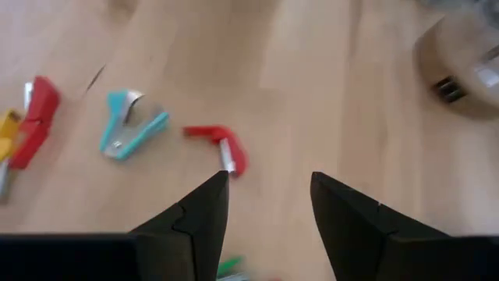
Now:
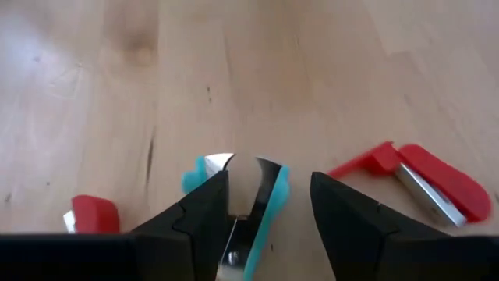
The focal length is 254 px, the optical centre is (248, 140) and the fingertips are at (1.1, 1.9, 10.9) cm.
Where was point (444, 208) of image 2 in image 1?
[229, 164]
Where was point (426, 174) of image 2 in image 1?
[231, 146]
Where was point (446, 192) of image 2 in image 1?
[234, 157]
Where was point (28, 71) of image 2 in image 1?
out of view
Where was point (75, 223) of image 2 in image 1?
[31, 91]
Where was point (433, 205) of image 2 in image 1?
[227, 162]
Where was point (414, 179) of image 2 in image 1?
[225, 147]
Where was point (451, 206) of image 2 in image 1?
[232, 164]
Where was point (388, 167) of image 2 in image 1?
[218, 137]
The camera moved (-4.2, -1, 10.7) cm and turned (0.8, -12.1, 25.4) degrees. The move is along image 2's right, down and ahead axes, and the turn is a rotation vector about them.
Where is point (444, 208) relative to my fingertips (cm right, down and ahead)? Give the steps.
In image 1: (229, 164)
Lens distortion: small
Without the rotation = (229, 164) rotated by (-0.8, 12.1, -25.4) degrees = (294, 162)
Disparity in x = 294 - 444 = -150 px
Pixels from centre = 294 - 248 = 46 px
Depth = (focal length * move right - pixels from centre * move ahead) / disparity = (254 * (-4.2) - 46 * 10.7) / (-150) = (-1066.8 - 492.2) / (-150) = -1559 / (-150) = 10.4 cm
Right of the camera ≈ 8.2 cm
Down from the camera ≈ 2.8 cm
From the fingertips = (right, down, depth) - fingertips = (8.2, 2.8, 10.4) - (1.1, 1.9, 10.9) = (7.1, 0.9, -0.5) cm
If I closed now, would that point be between the fingertips? no
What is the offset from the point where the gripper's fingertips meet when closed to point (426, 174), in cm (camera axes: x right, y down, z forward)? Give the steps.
In image 1: (231, 146)
Lens distortion: small
Without the rotation = (231, 146) rotated by (-0.8, 12.1, -25.4) degrees = (288, 144)
Disparity in x = 288 - 426 = -138 px
Pixels from centre = 288 - 248 = 40 px
Depth = (focal length * move right - pixels from centre * move ahead) / disparity = (254 * (-4.2) - 40 * 10.7) / (-138) = (-1066.8 - 428) / (-138) = -1494.8 / (-138) = 10.8 cm
Right of the camera = (x - centre x) * depth / focal length = (426 - 248) * 10.8 / 254 = 7.6 cm
Down from the camera = (y - centre y) * depth / focal length = (174 - 140) * 10.8 / 254 = 1.4 cm
From the fingertips = (right, down, depth) - fingertips = (7.6, 1.4, 10.8) - (1.1, 1.9, 10.9) = (6.5, -0.5, -0.1) cm
If I closed now, would that point be between the fingertips? no
